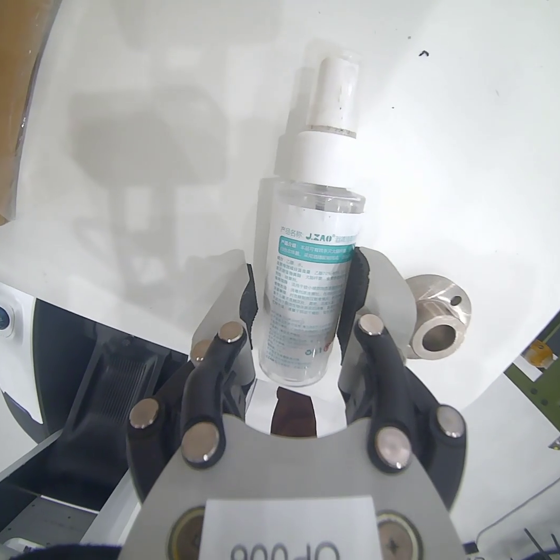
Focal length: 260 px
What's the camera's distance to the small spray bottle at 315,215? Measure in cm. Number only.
9.9
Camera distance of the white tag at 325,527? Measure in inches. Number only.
1.7
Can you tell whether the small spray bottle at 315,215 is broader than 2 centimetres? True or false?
true
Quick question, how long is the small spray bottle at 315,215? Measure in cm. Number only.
14.6
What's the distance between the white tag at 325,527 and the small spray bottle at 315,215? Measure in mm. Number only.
88
